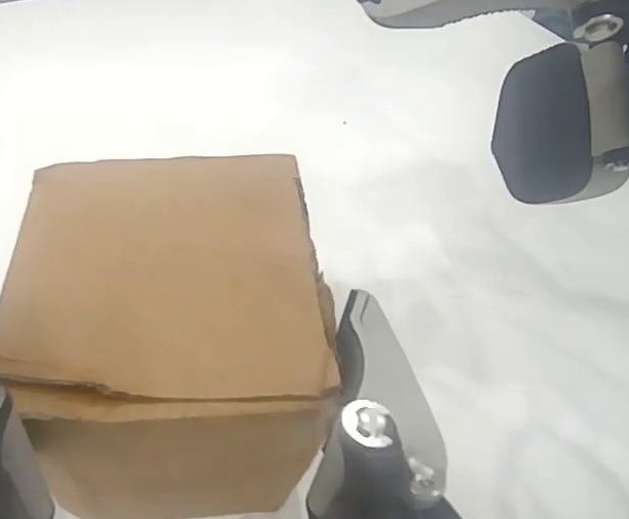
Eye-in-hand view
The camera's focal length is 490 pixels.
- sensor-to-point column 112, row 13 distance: 0.389 metres.
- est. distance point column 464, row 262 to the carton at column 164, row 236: 0.175 metres.
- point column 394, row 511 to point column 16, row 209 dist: 0.238 metres.
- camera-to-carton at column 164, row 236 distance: 0.128 metres.
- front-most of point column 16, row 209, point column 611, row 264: Point column 16, row 209.
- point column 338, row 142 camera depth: 0.318 metres.
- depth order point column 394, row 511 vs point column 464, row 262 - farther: Point column 464, row 262.
